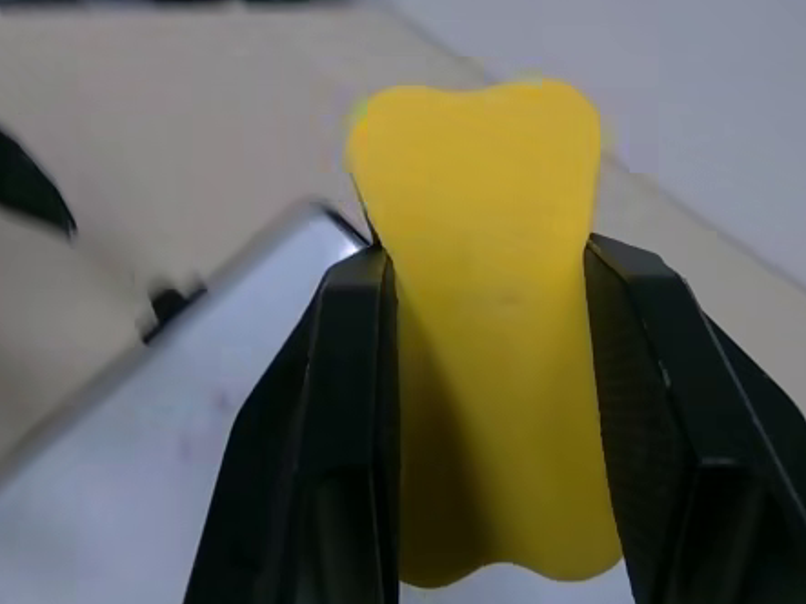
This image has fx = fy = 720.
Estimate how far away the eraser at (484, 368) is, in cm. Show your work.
Real size ~ 6.1 cm
Edges: (470, 90), (494, 562)
Size in the image = sqrt((494 - 470)**2 + (562 - 90)**2) = 473 px
Distance from the camera = focal length * real size / size in the image = 720 * 6.1 / 473 = 9.3 cm
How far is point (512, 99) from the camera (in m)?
0.100
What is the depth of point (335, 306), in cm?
7.7
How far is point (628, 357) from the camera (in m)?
0.075
